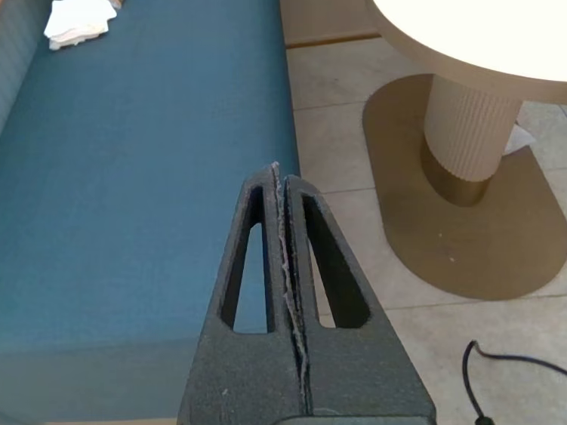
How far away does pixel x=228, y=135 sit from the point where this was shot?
approx. 75.1 centimetres
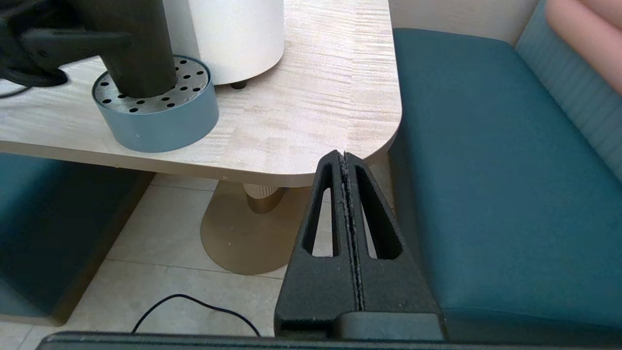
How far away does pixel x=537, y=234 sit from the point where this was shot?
approx. 64.8 centimetres
